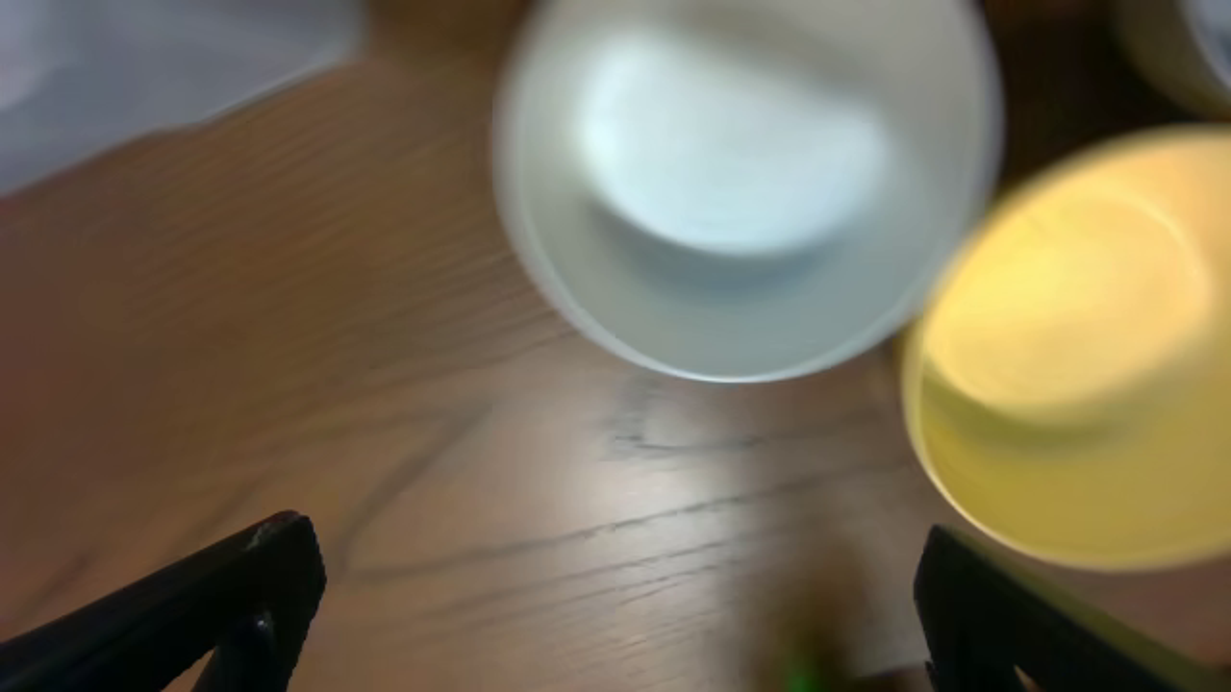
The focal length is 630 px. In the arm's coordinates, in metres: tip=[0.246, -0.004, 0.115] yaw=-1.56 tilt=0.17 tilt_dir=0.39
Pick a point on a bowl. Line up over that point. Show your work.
Bowl: pixel (751, 143)
Where the gripper would land: (634, 358)
Gap right in the picture ≈ 0.036 m
Gap up in the picture ≈ 0.068 m
Picture right, in the arm's axes = (cos(yaw), sin(yaw)) = (cos(-1.56), sin(-1.56)) = (0.011, -1.000)
Picture up, in the arm's axes = (-sin(yaw), cos(yaw)) = (1.000, 0.011)
Move = gap right × picture right + gap up × picture up = 0.036 × (0.011, -1.000) + 0.068 × (1.000, 0.011) = (0.068, -0.035) m
Goal = tip + move = (0.246, -0.004) + (0.068, -0.035) = (0.314, -0.039) m
Length of the move = √(0.068² + (-0.035)²) = 0.076 m
Lined up to begin with (within 0.02 m)? 0.076 ≥ 0.02, so no
